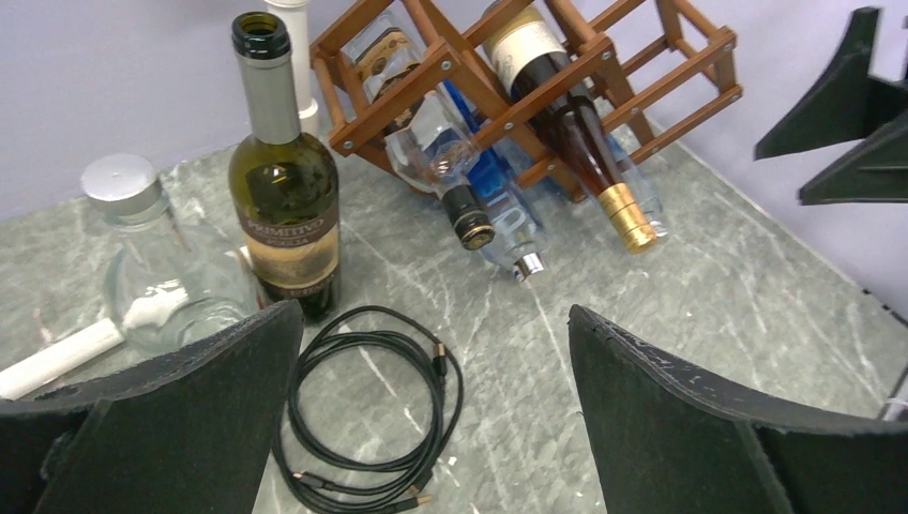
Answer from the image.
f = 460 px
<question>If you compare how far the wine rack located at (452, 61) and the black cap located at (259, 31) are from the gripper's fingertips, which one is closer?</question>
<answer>black cap</answer>
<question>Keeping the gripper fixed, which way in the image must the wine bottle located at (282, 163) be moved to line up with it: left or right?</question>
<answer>right</answer>
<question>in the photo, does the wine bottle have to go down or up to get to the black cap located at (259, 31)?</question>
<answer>up</answer>
